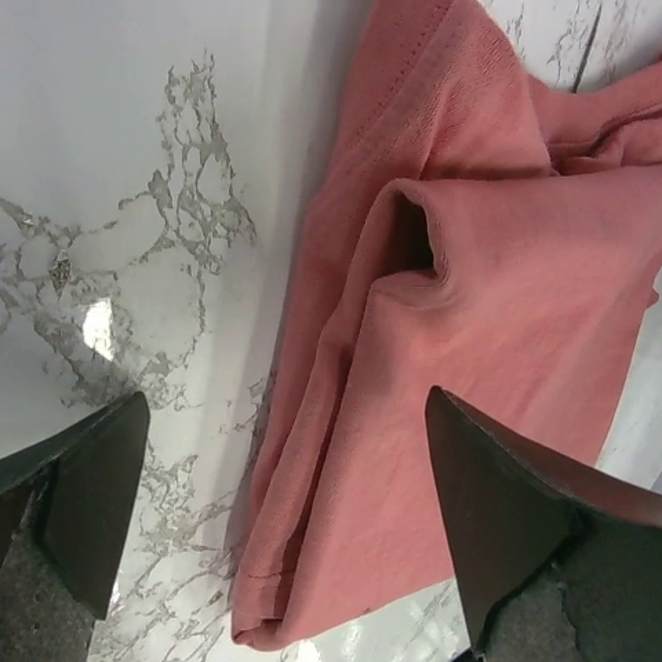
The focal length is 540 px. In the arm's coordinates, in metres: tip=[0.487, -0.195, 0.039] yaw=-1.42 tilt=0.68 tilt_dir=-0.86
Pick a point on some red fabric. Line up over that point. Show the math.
Red fabric: pixel (548, 199)
Where the gripper would land: (239, 360)
Gap right in the picture ≈ 0.083 m
Gap up in the picture ≈ 0.046 m
Picture right, in the arm's axes = (cos(yaw), sin(yaw)) = (cos(-1.42), sin(-1.42)) = (0.150, -0.989)
Picture up, in the arm's axes = (-sin(yaw), cos(yaw)) = (0.989, 0.150)
Move = gap right × picture right + gap up × picture up = 0.083 × (0.150, -0.989) + 0.046 × (0.989, 0.150) = (0.058, -0.075) m
Goal = tip + move = (0.487, -0.195) + (0.058, -0.075) = (0.545, -0.270) m
Distance to move = √(0.058² + (-0.075)²) = 0.095 m
Lined up already (within 0.02 m)? 0.095 ≥ 0.02, so no
